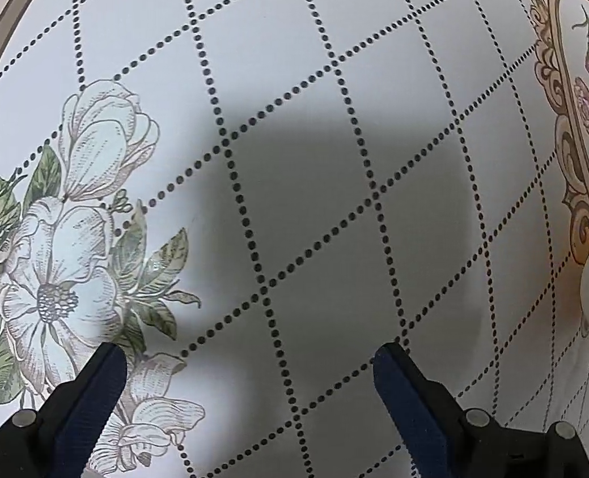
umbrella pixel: No umbrella in this image.
